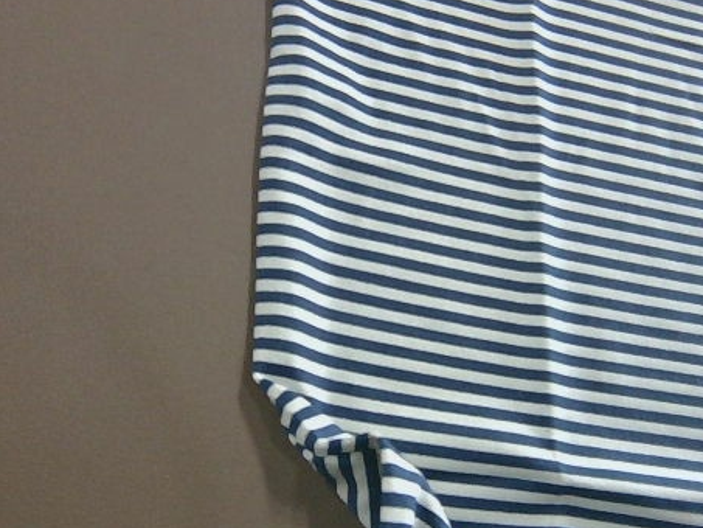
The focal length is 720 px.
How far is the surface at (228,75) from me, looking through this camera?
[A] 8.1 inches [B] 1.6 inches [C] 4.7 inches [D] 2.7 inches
A
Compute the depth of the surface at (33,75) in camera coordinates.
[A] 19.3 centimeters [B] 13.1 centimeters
A
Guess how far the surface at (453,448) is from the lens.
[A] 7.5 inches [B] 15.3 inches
A
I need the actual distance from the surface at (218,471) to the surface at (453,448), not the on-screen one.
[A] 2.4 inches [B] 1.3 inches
A
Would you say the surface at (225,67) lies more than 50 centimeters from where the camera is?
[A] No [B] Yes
A
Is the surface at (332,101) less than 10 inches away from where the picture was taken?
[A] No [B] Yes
B
